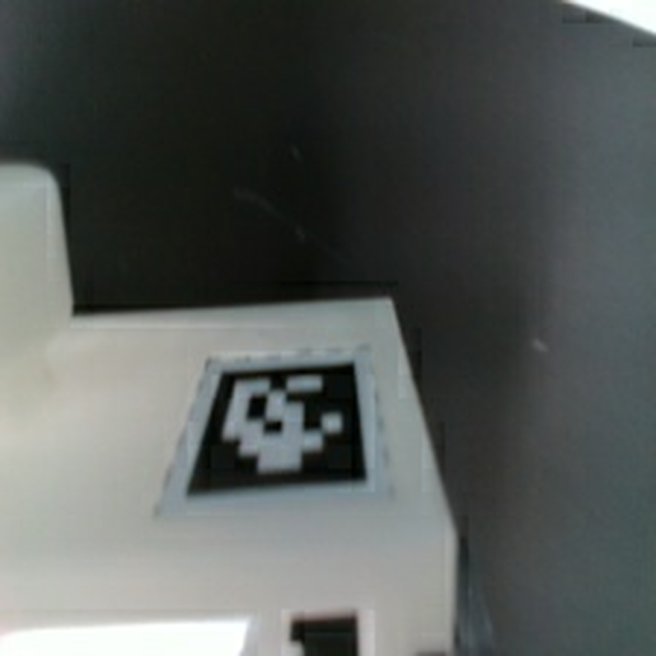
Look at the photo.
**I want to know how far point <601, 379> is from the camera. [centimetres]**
Depth: 10.8 centimeters.

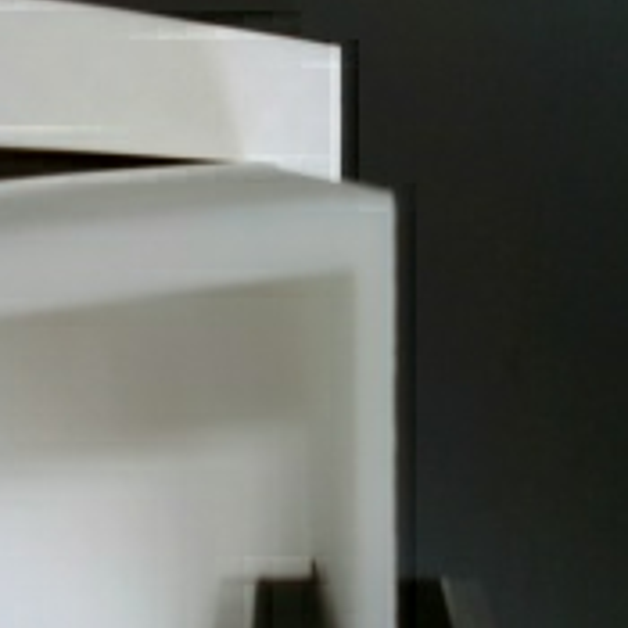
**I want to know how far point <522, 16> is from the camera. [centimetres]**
Depth: 22.9 centimeters.

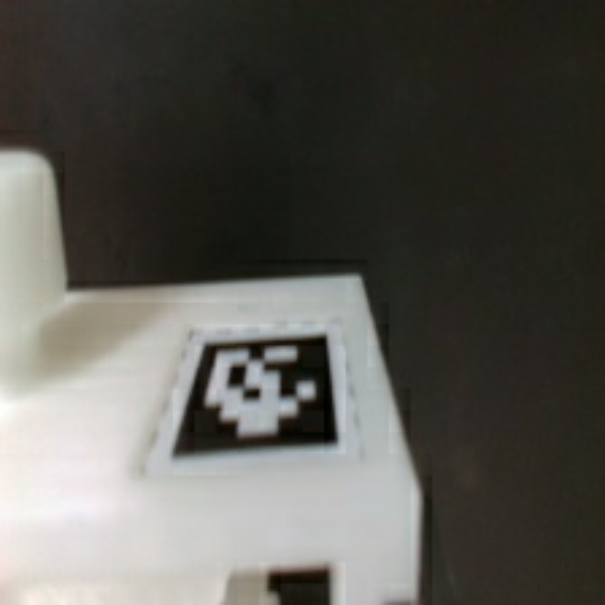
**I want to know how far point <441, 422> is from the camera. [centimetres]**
Depth: 15.3 centimeters.

